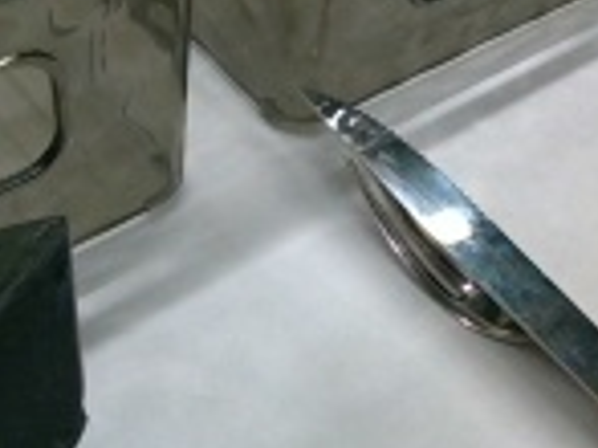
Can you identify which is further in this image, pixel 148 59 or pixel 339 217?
pixel 339 217

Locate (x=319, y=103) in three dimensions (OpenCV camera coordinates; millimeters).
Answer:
(5, -30, 222)

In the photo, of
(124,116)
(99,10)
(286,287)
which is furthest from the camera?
(286,287)

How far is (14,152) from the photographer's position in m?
0.216

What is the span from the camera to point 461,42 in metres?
0.260

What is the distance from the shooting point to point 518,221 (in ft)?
0.748

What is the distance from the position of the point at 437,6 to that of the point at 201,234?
0.290ft

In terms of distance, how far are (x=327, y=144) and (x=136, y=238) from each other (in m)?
0.059

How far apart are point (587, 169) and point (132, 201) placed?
0.411ft

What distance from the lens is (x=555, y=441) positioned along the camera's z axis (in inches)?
7.45

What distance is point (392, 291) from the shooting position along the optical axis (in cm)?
21.0

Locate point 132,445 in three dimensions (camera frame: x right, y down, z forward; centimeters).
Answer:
(-3.3, 4.4, 17.8)

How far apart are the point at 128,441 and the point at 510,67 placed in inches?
6.37

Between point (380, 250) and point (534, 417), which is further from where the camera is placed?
point (380, 250)

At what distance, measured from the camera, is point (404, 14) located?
0.750 ft

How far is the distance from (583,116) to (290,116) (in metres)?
0.089

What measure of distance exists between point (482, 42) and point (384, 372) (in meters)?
0.120

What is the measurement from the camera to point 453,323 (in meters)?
0.206

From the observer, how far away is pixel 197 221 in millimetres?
216

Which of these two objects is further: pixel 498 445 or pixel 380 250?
pixel 380 250

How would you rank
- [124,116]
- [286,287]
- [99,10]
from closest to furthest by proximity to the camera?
[99,10] → [124,116] → [286,287]

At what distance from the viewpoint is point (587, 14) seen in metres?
0.291

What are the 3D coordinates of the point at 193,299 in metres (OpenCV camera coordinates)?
(-0.024, 0.017, 0.202)
